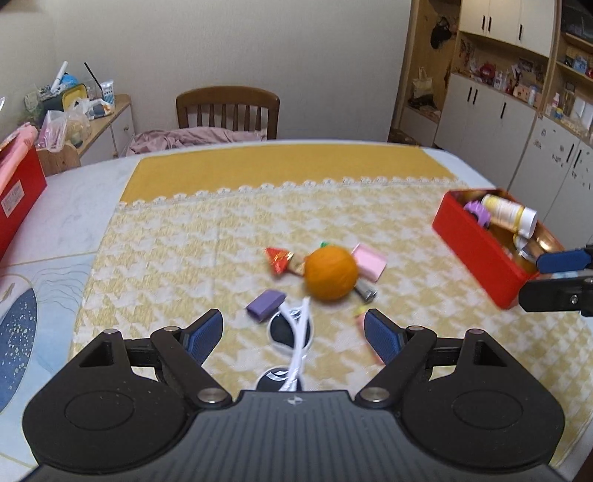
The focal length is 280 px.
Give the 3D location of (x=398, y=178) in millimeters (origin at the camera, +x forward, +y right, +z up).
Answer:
(499, 200, 132)

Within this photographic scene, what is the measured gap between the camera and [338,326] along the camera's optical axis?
260mm

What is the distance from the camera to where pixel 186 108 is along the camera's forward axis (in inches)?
39.48

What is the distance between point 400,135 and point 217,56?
7.979 feet

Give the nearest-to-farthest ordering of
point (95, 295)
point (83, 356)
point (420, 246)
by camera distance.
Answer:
point (83, 356) → point (95, 295) → point (420, 246)

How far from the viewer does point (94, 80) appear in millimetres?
707

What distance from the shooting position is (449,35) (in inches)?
77.33

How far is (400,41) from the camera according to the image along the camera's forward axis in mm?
1021

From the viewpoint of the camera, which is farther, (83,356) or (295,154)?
(295,154)

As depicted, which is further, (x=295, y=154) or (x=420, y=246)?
(x=295, y=154)

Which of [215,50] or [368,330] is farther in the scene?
[215,50]

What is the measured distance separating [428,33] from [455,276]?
3271 millimetres

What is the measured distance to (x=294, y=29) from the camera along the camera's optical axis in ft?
2.96

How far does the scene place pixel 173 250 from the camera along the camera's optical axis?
0.32 m

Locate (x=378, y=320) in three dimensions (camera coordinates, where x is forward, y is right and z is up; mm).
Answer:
(121, 39, -34)

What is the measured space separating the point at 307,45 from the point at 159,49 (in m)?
0.62

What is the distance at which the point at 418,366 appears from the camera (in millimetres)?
71

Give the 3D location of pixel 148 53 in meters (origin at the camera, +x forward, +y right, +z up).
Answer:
(0.795, -0.584, 0.775)

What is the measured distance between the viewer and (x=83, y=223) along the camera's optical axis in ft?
1.14

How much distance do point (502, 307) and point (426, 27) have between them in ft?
10.83

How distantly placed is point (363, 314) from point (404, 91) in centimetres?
321.5

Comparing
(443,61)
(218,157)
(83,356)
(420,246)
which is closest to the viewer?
(83,356)

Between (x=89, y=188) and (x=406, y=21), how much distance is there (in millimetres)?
1472
